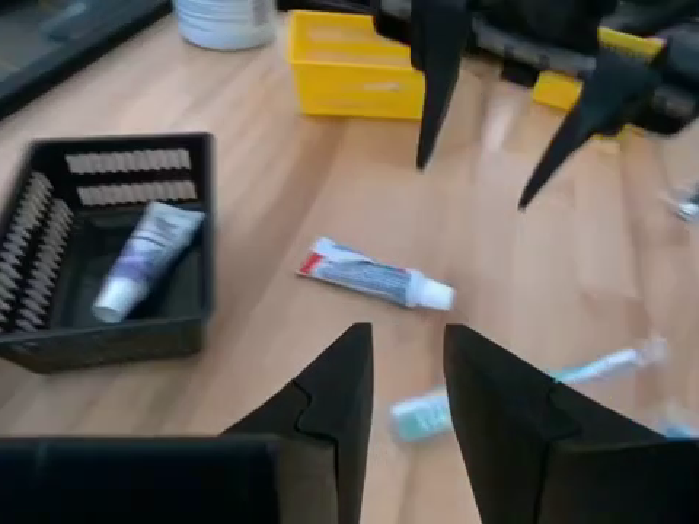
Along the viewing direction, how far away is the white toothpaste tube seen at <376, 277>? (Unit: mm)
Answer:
296 mm.
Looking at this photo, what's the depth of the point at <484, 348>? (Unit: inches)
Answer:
3 in.
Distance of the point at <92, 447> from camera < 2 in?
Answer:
Yes.
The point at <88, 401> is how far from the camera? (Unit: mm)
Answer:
245 mm.
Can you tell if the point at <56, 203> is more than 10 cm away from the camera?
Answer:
Yes.
